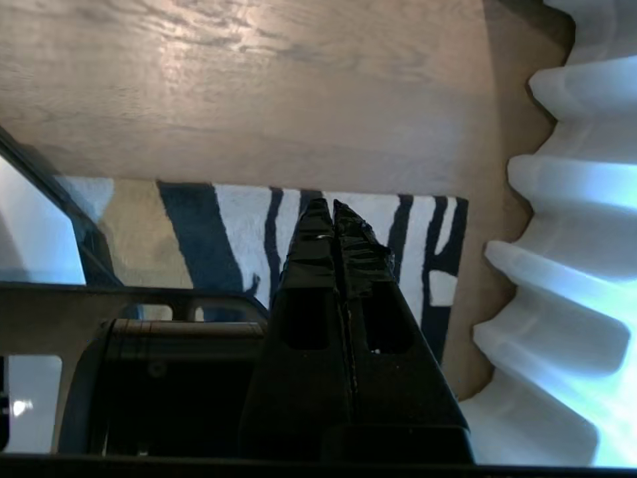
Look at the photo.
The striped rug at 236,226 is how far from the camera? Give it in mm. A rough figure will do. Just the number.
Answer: 702
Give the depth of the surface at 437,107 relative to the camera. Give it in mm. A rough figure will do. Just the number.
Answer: 832
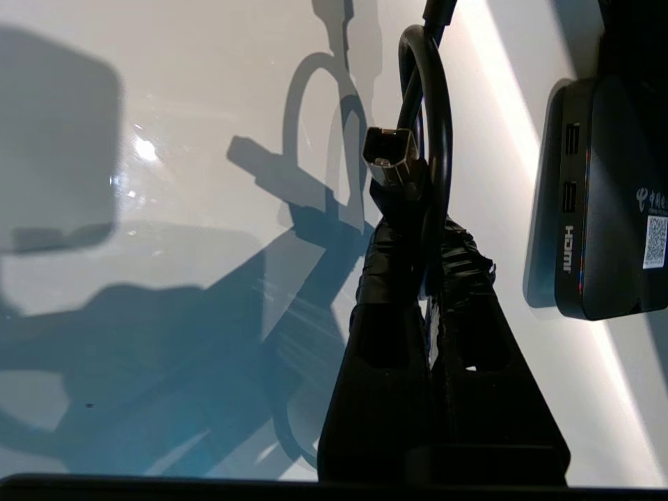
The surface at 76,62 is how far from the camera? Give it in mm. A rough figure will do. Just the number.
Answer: 104
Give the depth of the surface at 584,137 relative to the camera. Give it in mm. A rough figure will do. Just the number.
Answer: 188
